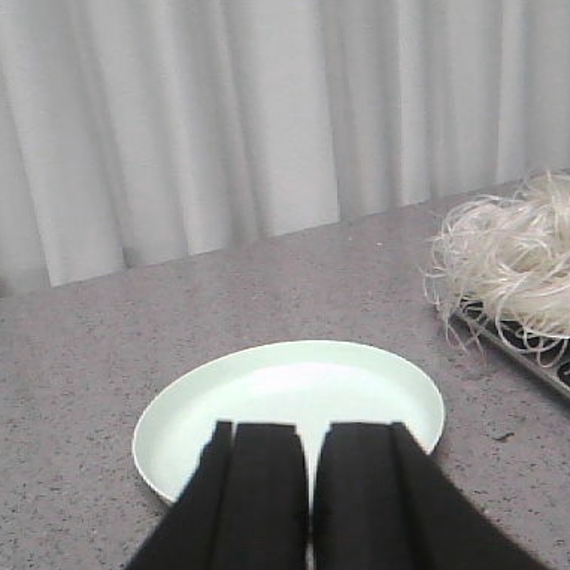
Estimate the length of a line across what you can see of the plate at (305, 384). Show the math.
True span ≈ 18.4 cm
Edges: (134, 435), (439, 392)
Span in the image = √((439 - 134)² + (435 - 392)²) = 308 px
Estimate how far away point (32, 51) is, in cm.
65.3
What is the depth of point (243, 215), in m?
0.827
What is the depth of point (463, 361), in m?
0.512
